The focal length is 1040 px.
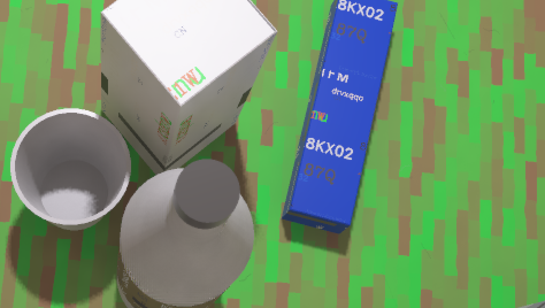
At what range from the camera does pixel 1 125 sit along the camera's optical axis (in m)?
0.771

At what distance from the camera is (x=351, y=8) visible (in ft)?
2.618

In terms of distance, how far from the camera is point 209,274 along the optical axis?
0.559m

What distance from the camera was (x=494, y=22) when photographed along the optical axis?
856 mm

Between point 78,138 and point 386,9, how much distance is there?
0.256 meters

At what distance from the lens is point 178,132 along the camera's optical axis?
0.657 meters

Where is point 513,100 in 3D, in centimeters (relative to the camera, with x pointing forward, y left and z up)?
(84.2, -19.1, 4.3)

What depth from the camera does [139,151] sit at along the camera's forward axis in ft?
2.528

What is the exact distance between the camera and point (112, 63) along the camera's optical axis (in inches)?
25.90

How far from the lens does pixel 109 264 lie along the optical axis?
2.489 ft

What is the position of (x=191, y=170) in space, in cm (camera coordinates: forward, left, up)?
(47.7, 3.7, -0.8)

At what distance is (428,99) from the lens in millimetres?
831

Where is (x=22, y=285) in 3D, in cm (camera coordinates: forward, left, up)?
(74.5, 18.2, -9.6)
